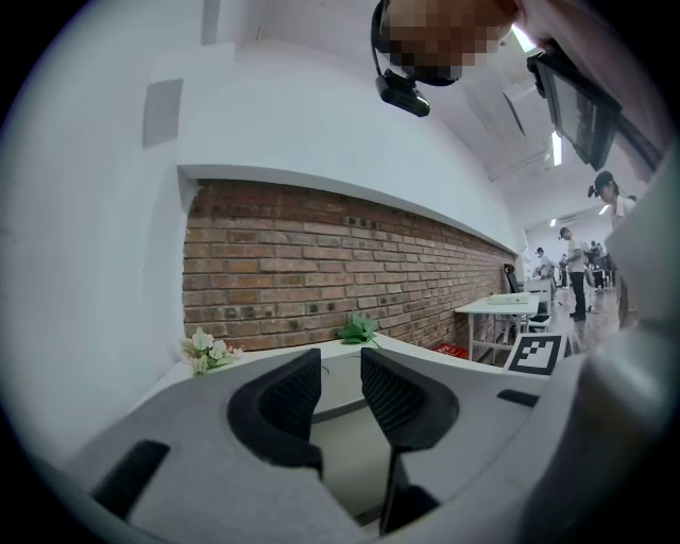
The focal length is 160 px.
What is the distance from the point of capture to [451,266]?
3.874ft

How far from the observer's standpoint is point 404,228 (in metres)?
0.967

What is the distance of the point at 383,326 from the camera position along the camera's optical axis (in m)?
0.791

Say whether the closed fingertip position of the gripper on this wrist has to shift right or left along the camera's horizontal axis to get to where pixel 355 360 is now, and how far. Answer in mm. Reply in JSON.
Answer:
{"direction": "right", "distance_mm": 26}

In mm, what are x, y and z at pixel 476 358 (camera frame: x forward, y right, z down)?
(1279, 1438, 939)

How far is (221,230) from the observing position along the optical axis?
525 mm

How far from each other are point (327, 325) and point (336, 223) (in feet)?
1.554

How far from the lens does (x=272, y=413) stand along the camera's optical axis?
5.5 cm

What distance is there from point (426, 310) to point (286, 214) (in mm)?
995

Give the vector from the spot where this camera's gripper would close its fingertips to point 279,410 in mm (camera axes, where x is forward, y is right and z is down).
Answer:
(-49, -38, 15)

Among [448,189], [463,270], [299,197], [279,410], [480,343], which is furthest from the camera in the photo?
[463,270]

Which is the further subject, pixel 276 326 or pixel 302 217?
pixel 302 217

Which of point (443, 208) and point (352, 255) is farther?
point (443, 208)

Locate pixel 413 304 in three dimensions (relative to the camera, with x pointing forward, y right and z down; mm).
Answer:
(914, 438, 205)

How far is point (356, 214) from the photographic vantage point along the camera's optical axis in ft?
2.669

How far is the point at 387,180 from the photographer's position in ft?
2.439

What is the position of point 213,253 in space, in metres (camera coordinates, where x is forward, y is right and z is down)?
(0.503, -0.482, -0.065)

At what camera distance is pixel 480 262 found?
61.41 inches

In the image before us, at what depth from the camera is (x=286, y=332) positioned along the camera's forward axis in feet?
1.926

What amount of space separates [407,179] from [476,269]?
138.1 centimetres

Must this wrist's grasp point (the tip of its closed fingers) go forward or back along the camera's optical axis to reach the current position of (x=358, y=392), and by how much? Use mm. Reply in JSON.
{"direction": "forward", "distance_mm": 131}

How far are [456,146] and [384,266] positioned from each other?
2.248 metres

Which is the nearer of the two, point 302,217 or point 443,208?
point 302,217

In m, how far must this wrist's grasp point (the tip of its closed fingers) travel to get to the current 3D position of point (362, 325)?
0.554

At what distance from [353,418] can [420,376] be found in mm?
243

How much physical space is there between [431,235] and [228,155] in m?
1.287

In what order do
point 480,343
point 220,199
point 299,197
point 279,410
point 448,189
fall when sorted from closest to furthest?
point 279,410
point 220,199
point 299,197
point 480,343
point 448,189
